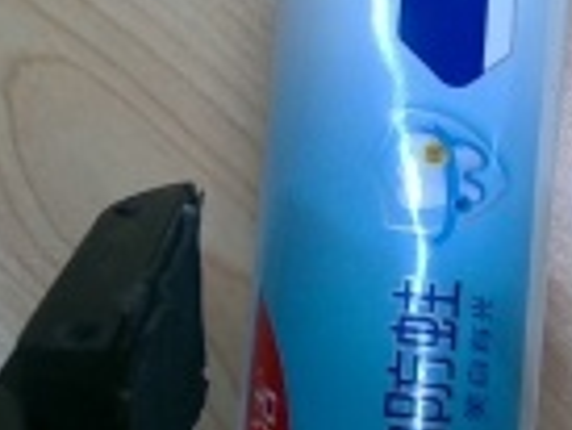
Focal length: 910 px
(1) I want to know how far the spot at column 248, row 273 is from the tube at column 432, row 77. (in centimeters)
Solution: Roughly 4.9 centimeters
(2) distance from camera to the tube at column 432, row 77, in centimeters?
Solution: Roughly 11.0 centimeters
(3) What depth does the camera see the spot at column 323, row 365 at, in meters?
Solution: Roughly 0.108 meters
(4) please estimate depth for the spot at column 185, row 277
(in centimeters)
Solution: Roughly 9.0 centimeters
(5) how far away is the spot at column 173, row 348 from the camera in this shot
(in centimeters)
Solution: Roughly 8.5 centimeters
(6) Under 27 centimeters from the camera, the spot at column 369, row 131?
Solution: Yes
